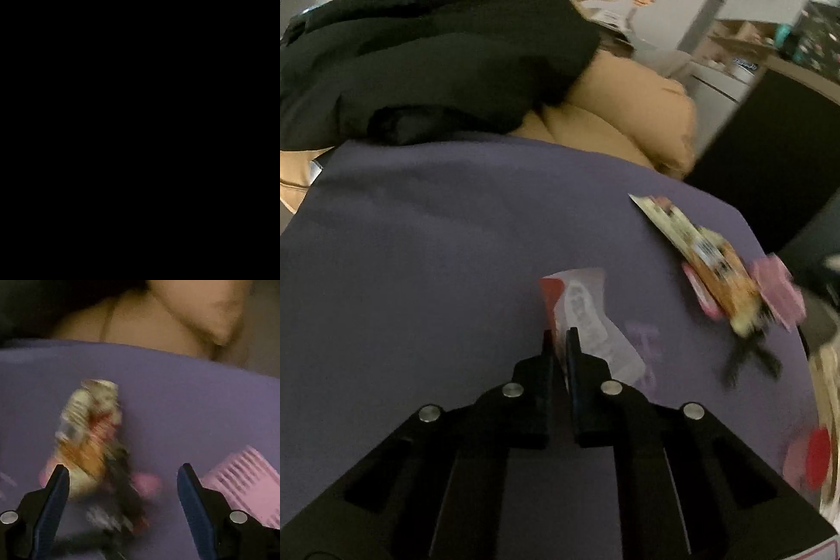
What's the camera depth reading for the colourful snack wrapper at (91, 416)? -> Approximately 20.7 centimeters
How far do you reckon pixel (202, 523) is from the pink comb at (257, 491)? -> Approximately 9.5 centimeters
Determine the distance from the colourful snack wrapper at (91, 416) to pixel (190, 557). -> Approximately 14.0 centimeters
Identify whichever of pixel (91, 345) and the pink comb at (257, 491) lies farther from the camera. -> Pixel (91, 345)
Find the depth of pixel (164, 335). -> Approximately 37.6 centimeters
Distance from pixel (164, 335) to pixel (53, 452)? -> Approximately 25.8 centimeters
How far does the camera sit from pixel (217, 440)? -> Approximately 22.4 centimeters
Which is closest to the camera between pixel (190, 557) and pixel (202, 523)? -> Pixel (202, 523)
